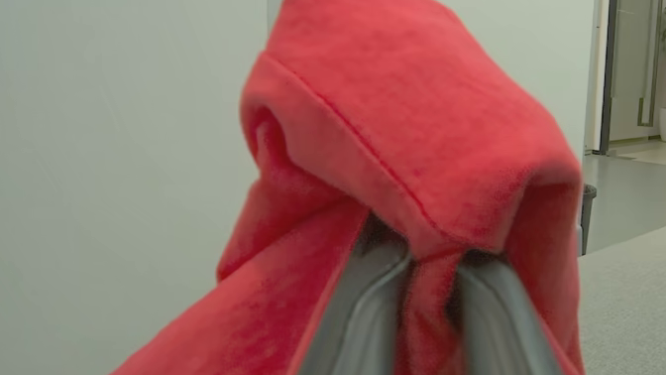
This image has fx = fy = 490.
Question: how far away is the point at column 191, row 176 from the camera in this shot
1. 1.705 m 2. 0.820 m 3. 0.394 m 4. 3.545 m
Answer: 2. 0.820 m

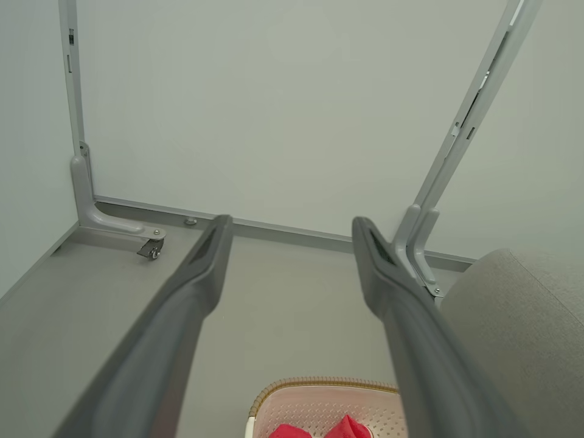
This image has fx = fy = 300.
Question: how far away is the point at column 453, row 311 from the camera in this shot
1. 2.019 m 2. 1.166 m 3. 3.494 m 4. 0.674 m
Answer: 4. 0.674 m

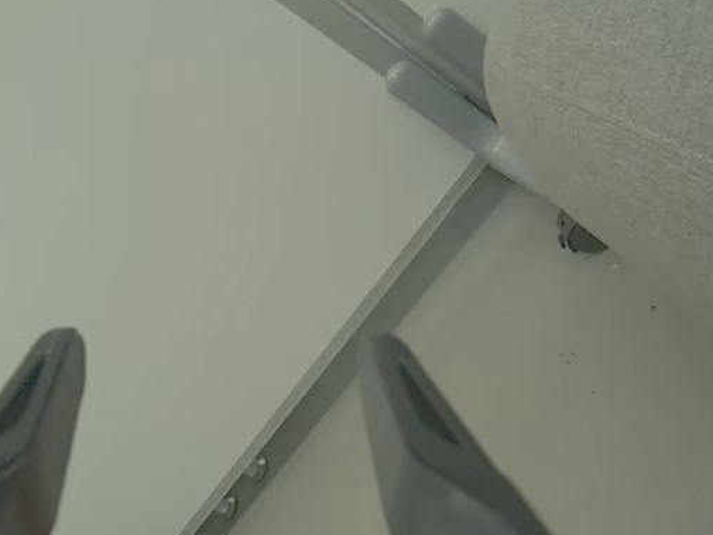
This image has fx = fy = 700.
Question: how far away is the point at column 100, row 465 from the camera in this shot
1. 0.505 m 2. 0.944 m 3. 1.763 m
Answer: 2. 0.944 m

